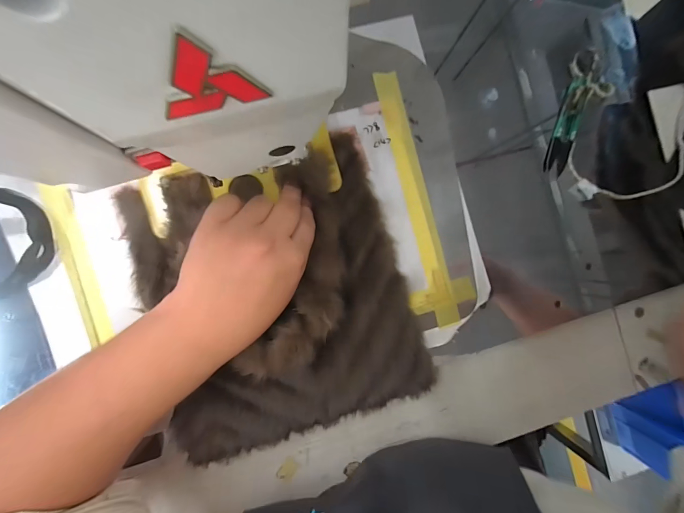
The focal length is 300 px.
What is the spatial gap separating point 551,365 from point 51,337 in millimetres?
523

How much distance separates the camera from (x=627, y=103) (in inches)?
17.00

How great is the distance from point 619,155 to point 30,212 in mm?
724

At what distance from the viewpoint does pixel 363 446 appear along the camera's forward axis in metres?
0.325

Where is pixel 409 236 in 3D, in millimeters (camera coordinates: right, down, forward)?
(70, -21, 311)

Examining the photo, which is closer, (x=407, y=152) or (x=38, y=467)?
(x=38, y=467)

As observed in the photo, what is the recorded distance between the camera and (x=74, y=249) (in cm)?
28.5

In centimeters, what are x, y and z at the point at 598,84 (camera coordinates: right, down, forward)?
(28.4, -19.0, 33.2)

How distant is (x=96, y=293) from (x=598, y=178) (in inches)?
26.96

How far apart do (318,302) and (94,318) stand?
0.717 feet

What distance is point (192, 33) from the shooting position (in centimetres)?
8.1

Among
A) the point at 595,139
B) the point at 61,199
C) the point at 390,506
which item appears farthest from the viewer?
the point at 595,139

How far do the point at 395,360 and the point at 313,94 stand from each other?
0.247 m

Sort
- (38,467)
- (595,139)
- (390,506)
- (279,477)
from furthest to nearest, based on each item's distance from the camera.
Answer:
(595,139) > (279,477) > (390,506) > (38,467)

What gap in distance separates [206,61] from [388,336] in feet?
0.851

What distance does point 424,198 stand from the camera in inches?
12.40

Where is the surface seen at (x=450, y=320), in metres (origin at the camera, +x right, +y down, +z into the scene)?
(0.113, 0.066, 0.314)

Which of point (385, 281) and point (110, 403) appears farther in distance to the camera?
point (385, 281)

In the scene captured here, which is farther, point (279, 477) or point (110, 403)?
point (279, 477)

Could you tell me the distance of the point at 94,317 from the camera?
0.287 meters

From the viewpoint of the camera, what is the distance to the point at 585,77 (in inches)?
12.81

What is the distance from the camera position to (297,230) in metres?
0.244

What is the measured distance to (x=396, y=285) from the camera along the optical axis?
11.75 inches
